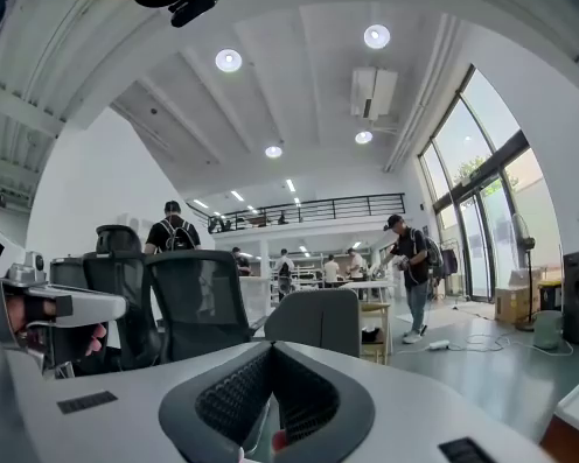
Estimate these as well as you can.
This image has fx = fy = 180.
Who's farther from the camera here, the spot at (266, 109) or the spot at (311, 320)?
Answer:
the spot at (266, 109)
What is the depth value of the spot at (335, 250)?
Answer:
6.14 m
How far do you reckon the spot at (231, 310) is from the spot at (323, 130)?
Answer:
5.69 m
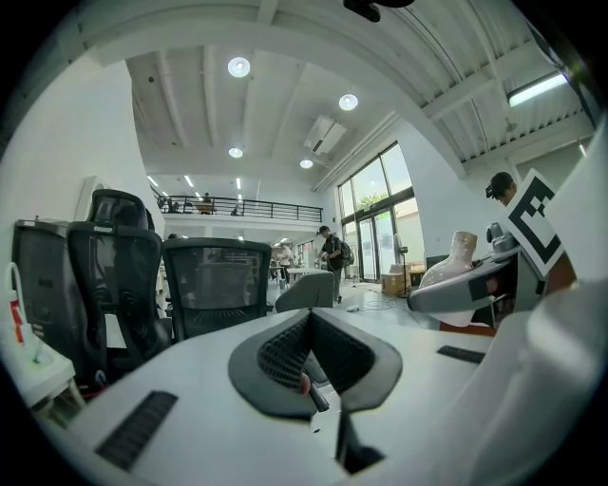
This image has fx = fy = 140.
Who's farther from the camera here, the spot at (210, 219) or the spot at (397, 147)?
Answer:
the spot at (210, 219)
What is the depth value of the spot at (173, 216)?
Answer:
4.04 m
How far do you reckon the spot at (210, 219) is from the spot at (173, 216)?
Answer:
1.43 m
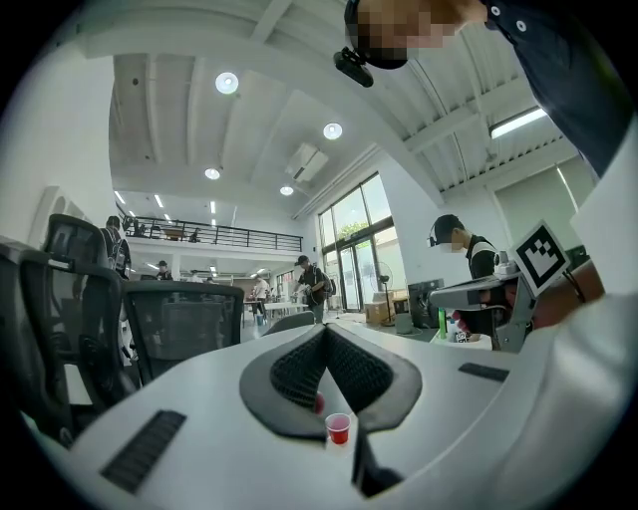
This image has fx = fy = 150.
Who's farther from the camera here, the spot at (182, 212) or the spot at (406, 321)?
Answer:
the spot at (182, 212)
What is the depth value of the spot at (438, 189)?
Answer:
2.40 m
How far do you reckon the spot at (406, 321) is from the spot at (182, 212)?
Answer:
7.03 m
